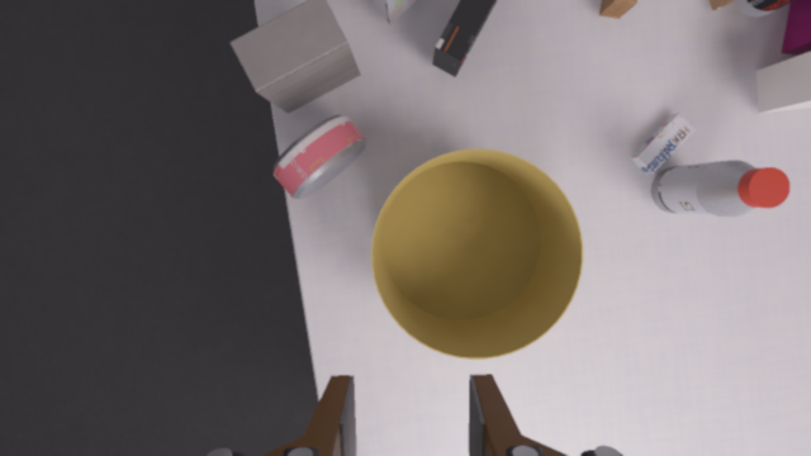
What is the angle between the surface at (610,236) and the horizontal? 0 degrees.
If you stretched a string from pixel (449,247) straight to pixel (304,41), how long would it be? 23 centimetres.
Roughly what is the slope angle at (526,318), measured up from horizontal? 90 degrees.
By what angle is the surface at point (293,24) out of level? 0 degrees.
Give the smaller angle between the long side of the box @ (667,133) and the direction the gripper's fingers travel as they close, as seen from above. 46 degrees.
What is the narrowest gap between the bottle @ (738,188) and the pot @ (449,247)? 11 centimetres.
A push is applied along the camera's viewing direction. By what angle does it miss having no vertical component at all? 86 degrees.
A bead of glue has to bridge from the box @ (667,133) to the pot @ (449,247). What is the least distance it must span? 11 centimetres.
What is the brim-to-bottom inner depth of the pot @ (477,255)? 12 centimetres.
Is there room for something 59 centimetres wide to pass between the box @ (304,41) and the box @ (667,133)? No.
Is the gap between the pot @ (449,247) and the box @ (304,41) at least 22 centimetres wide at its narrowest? No.
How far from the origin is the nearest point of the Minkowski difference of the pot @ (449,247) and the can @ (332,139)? 5 centimetres.
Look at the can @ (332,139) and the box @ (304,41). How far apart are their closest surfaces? 3 centimetres.
